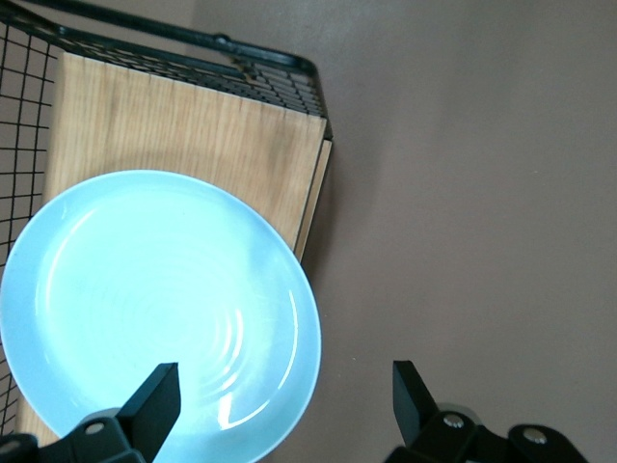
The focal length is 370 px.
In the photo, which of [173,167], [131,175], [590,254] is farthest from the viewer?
[590,254]

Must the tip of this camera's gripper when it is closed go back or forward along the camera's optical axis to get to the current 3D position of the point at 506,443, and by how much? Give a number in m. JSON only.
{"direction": "back", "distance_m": 0.064}

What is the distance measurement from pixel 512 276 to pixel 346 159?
20.1 centimetres

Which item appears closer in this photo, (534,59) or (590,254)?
(534,59)

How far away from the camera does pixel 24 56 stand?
0.366 meters

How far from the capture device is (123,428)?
11.1 cm

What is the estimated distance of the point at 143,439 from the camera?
11.7 centimetres

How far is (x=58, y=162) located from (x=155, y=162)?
0.193 feet

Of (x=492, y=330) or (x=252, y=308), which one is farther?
(x=492, y=330)

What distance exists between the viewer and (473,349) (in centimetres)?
38.5

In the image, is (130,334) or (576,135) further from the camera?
(576,135)

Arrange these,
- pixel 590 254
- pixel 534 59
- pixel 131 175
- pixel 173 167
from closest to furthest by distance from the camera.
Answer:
pixel 131 175 → pixel 173 167 → pixel 534 59 → pixel 590 254

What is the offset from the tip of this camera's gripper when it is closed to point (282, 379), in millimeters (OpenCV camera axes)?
(-5, 24, 49)

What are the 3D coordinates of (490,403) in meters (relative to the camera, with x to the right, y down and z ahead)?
(0.192, 0.182, 0.395)

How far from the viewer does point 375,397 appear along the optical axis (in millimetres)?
404

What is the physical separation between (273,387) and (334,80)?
10.66 inches

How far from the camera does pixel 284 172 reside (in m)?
0.203

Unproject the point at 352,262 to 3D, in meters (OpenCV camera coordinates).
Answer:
(0.042, 0.030, 0.379)

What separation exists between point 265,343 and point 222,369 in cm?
3.2

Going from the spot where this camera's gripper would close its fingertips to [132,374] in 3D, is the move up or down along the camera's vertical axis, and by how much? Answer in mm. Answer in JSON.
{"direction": "down", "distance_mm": 26}

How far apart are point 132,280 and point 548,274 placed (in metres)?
0.369

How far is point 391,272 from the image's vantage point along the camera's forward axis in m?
0.378

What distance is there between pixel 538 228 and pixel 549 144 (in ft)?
0.259

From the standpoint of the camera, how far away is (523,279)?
36.8 cm

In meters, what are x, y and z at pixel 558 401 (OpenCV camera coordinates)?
(0.260, 0.177, 0.388)

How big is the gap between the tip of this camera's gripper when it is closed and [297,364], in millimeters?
48

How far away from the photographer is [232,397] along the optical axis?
0.718 feet
